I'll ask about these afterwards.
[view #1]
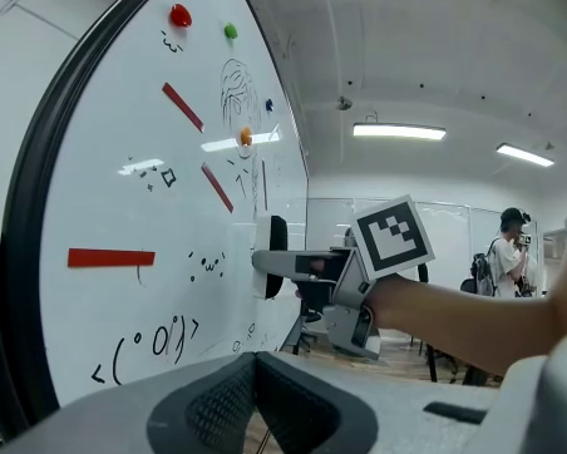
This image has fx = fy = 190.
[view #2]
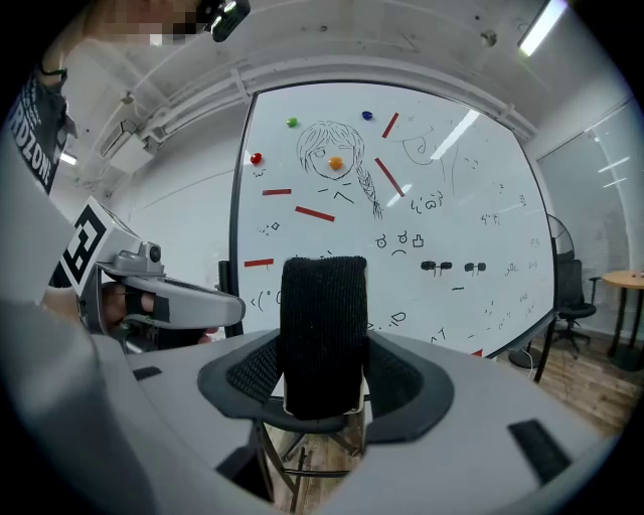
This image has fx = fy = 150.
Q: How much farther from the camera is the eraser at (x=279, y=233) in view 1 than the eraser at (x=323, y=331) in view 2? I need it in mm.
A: 158
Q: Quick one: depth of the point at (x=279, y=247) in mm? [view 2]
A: 290
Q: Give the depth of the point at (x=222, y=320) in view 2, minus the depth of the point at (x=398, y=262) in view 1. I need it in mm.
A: -44
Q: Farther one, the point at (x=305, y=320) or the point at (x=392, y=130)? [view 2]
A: point at (x=392, y=130)
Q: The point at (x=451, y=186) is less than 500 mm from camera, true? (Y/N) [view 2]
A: Y
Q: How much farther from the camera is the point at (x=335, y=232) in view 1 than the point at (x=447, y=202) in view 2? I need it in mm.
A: 2902
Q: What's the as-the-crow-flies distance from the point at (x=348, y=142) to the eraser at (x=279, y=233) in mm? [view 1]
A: 3565
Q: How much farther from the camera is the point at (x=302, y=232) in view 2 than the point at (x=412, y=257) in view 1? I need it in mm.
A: 135
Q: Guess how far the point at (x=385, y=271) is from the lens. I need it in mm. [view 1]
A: 159
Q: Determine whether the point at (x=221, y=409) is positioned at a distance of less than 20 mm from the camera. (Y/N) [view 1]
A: N
